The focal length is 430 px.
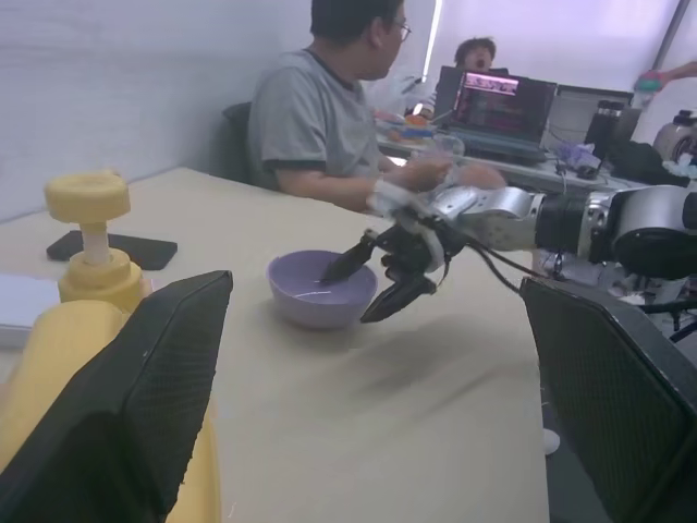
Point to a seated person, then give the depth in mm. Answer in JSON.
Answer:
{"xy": [328, 109], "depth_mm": 956}

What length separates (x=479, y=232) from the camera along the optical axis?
433mm

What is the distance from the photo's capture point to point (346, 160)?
0.983 metres

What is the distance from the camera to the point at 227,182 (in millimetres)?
950

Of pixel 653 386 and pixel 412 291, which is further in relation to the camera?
pixel 412 291

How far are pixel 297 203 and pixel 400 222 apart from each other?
1.632ft

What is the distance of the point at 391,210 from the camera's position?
42.2 cm

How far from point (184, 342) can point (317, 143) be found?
903mm

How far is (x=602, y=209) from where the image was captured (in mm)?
377

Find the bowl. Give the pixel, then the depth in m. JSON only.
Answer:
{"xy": [321, 288], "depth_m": 0.520}

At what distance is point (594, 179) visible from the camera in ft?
4.201

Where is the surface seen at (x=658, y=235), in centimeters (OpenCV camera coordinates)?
(24.4, -2.1, 33.3)

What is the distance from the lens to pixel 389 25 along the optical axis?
94.4cm

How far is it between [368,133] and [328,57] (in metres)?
0.193

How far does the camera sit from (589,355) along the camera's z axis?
0.243 ft

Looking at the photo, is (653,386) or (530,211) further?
(530,211)

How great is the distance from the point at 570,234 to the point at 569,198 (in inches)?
1.43

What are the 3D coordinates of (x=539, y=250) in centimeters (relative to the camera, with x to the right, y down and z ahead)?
(18.8, -1.3, 42.0)
